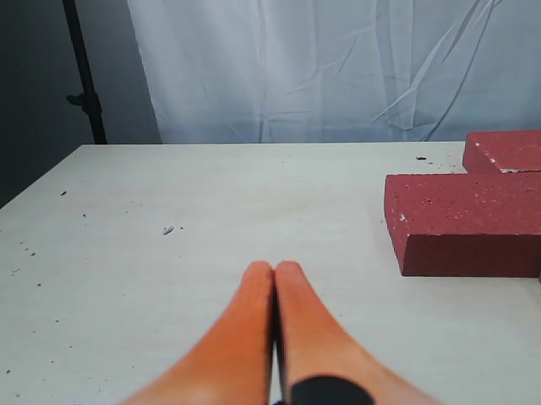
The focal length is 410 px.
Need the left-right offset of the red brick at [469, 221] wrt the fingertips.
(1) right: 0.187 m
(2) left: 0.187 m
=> (1) right: 0.187 m
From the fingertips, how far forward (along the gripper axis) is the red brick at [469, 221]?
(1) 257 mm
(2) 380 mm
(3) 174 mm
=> (1) 257 mm
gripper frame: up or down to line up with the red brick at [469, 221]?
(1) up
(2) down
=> (2) down
